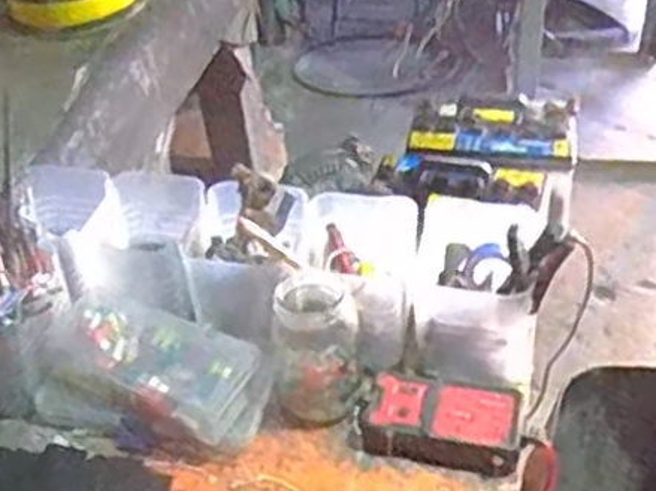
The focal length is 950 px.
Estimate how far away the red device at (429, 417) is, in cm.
66.6
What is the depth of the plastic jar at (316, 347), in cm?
68.6
